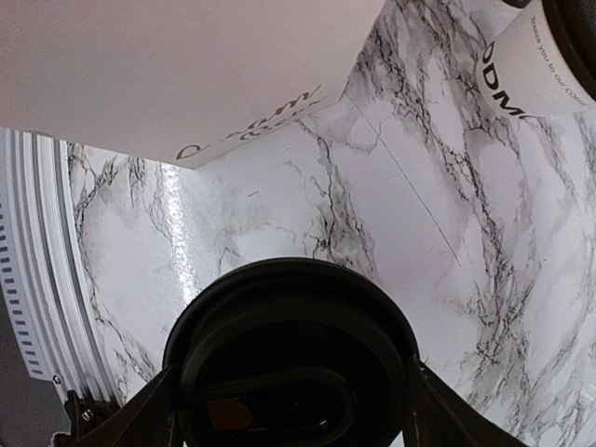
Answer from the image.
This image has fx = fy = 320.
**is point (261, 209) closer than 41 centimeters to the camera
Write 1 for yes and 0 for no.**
1

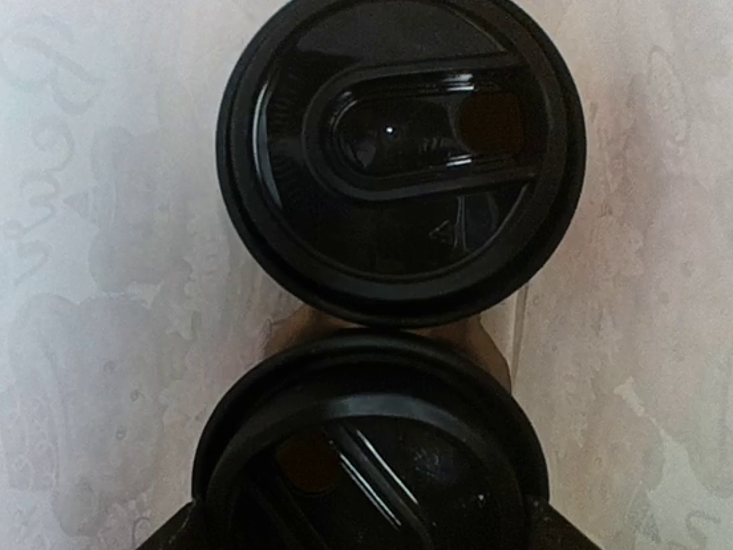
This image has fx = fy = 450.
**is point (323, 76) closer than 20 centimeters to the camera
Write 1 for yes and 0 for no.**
1

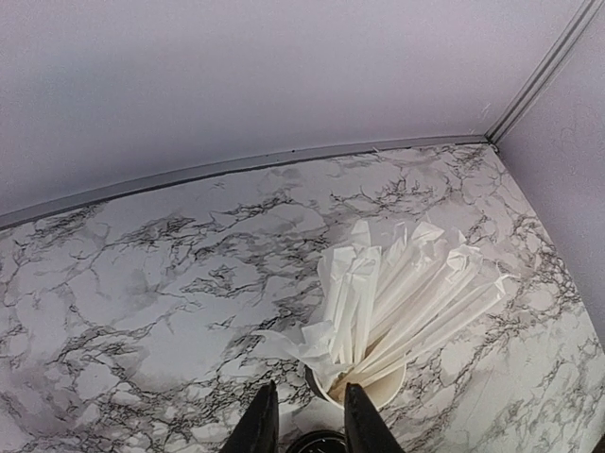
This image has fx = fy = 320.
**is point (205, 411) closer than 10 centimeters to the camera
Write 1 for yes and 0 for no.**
0

